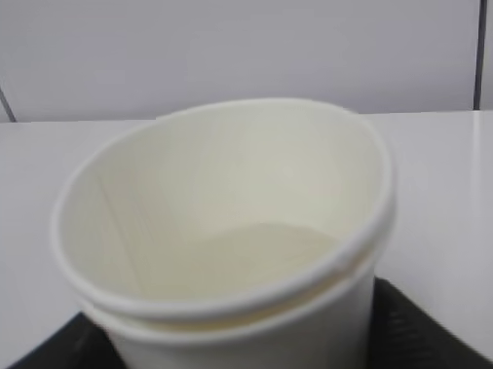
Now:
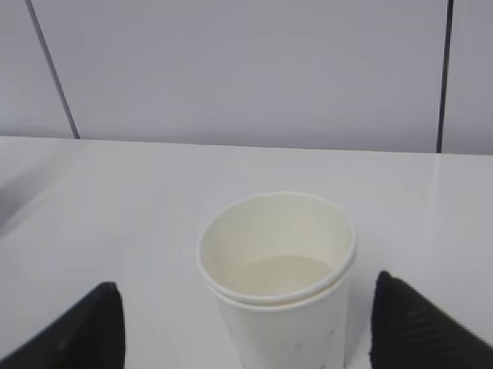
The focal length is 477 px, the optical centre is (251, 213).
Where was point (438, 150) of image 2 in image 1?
[476, 107]
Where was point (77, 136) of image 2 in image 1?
[12, 120]
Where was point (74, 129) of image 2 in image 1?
[8, 109]
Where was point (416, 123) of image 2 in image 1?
[443, 70]
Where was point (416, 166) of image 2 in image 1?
[447, 129]
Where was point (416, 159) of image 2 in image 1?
[446, 119]
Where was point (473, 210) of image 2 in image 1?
out of view
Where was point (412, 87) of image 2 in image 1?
[437, 16]
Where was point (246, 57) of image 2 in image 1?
out of view
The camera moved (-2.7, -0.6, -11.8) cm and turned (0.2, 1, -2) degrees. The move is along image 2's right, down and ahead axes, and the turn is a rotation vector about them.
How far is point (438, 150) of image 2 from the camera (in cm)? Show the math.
Match in image 1: (476, 107)
Lens distortion: small
Without the rotation = (476, 107) rotated by (-0.2, -1, 2) degrees = (469, 117)
Shift in y = 117 - 150 = -33 px
Pixels from centre = 117 - 213 = -96 px
Depth = (focal length * move down - pixels from centre * move ahead) / shift = (477 * (-0.6) - (-96) * (-11.8)) / (-33) = (-286.2 - 1132.8) / (-33) = -1419 / (-33) = 43.0 cm
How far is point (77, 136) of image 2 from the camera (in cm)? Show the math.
Match in image 1: (12, 120)
Lens distortion: small
Without the rotation = (12, 120) rotated by (-0.2, -1, 2) degrees = (5, 112)
Shift in x = 5 - 77 = -72 px
Pixels from centre = 5 - 251 = -246 px
Depth = (focal length * move right - pixels from centre * move ahead) / shift = (477 * (-2.7) - (-246) * (-11.8)) / (-72) = (-1287.9 - 2902.8) / (-72) = -4190.7 / (-72) = 58.2 cm
